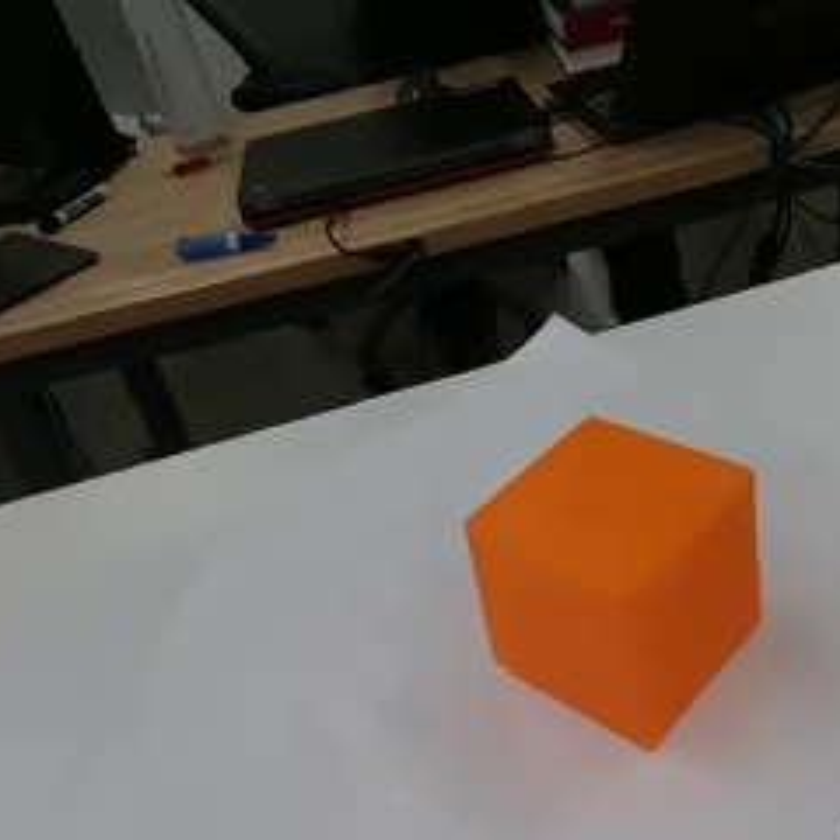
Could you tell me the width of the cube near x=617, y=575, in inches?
approximately 3 in
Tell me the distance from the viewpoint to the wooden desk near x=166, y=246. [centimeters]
approximately 122 cm
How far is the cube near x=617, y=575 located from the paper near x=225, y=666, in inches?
approximately 5 in
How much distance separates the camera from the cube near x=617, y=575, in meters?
approximately 0.23 m
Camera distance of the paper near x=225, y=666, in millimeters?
approximately 303 mm
